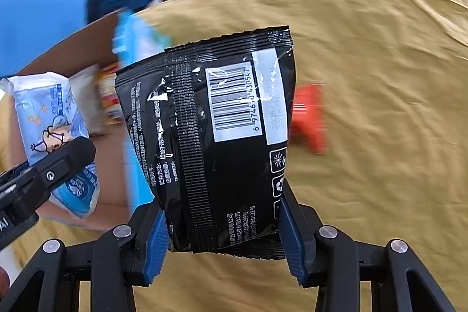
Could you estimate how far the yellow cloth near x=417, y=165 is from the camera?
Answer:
About 227 millimeters.
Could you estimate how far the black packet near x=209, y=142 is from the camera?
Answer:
About 99 millimeters.
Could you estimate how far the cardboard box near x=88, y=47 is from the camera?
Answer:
About 314 millimeters.
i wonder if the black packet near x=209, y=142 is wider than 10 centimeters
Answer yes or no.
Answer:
no
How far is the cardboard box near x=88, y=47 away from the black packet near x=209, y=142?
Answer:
Close to 311 millimeters.
